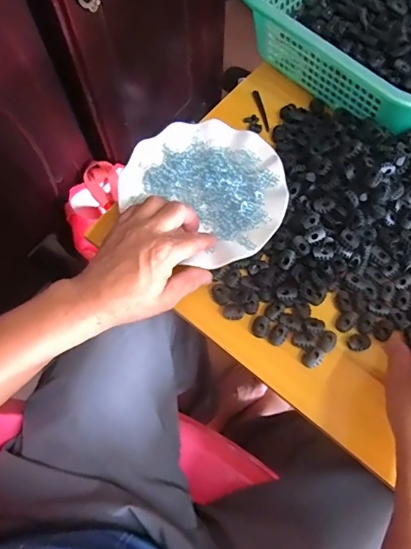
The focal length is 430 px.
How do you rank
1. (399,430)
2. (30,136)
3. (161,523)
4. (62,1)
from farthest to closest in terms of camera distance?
(30,136), (62,1), (161,523), (399,430)

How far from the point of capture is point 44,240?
86.8cm

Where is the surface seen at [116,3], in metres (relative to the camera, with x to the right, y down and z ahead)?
(-0.136, -0.413, 0.652)

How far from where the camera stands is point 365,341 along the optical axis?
42.5 centimetres

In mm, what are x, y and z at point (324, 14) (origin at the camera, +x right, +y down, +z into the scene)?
(161, -353, 580)

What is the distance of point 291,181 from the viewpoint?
1.592ft

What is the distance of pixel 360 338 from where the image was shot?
1.403 ft

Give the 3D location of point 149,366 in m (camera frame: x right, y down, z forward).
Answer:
(-0.065, 0.106, 0.494)

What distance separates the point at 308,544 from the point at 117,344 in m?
0.284

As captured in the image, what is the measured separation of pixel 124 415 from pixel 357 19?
1.906 feet

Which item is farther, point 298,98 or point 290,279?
point 298,98

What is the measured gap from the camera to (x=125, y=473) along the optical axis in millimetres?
477

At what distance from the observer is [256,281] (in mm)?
453

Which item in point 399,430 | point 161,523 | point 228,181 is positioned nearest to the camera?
point 399,430

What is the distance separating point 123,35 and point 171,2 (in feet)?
0.364

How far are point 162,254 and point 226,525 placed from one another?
310mm

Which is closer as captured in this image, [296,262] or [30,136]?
[296,262]

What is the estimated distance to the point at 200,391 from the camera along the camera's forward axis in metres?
0.723

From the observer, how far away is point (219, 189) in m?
0.484

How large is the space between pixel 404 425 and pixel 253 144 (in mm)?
331

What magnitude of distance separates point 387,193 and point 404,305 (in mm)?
116

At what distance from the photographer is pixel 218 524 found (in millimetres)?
469
